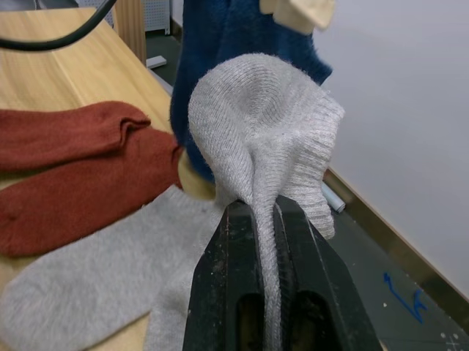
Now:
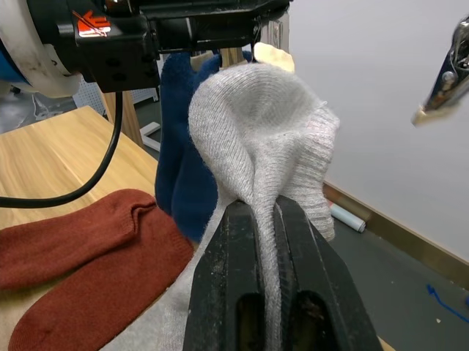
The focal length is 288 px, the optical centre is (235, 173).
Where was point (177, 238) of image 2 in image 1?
[163, 161]
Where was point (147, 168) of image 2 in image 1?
[146, 87]
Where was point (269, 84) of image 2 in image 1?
moved
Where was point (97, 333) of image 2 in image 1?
[63, 231]
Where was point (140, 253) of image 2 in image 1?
[122, 166]
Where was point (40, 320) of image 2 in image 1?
[6, 206]
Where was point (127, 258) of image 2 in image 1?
[107, 168]
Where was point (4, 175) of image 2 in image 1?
out of view
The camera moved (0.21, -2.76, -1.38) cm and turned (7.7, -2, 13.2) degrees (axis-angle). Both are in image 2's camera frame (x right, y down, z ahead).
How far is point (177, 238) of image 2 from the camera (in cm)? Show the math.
In image 1: (163, 161)
Lens distortion: small
With the camera's turn undone = (163, 161) rotated by (-7.7, 2, -13.2) degrees = (177, 215)
Disparity in y = 215 - 238 = -23 px
Pixels from centre = 215 - 173 = 42 px
Depth = (focal length * move down - pixels from centre * move ahead) / disparity = (288 * (-2.76) - 42 * (-1.38)) / (-23) = (-794.88 - (-57.96)) / (-23) = -736.92 / (-23) = 32.0 cm
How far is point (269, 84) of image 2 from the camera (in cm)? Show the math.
In image 1: it moved, so can't triangulate
Depth ≈ 10.6 cm
